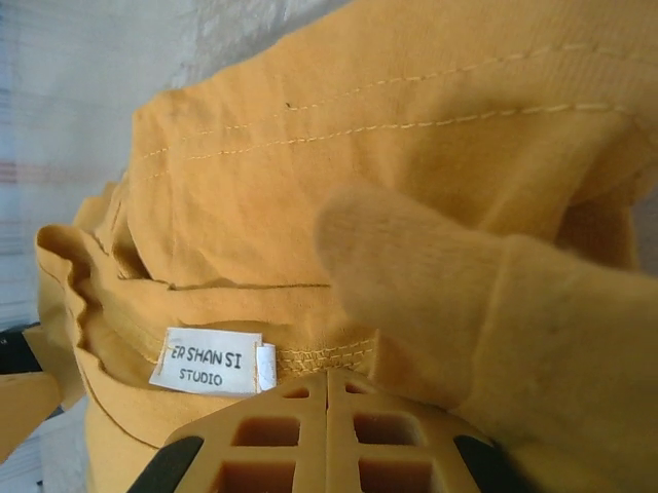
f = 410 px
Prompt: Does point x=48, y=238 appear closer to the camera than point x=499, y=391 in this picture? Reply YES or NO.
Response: NO

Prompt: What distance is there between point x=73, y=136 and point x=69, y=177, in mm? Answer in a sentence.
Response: In the real scene, point x=73, y=136 and point x=69, y=177 are separated by 38 mm, point to point.

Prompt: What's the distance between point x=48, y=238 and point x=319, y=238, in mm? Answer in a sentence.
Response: The segment joining point x=48, y=238 and point x=319, y=238 has a length of 167 mm.

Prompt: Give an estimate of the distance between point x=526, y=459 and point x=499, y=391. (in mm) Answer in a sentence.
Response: The distance separating point x=526, y=459 and point x=499, y=391 is roughly 11 mm.

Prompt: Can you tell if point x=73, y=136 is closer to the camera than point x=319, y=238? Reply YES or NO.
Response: NO

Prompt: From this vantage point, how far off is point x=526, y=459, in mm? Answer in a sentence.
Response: From where the picture was taken, point x=526, y=459 is about 61 mm away.

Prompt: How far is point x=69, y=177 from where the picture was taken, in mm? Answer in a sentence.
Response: The camera sees point x=69, y=177 at a depth of 343 mm.

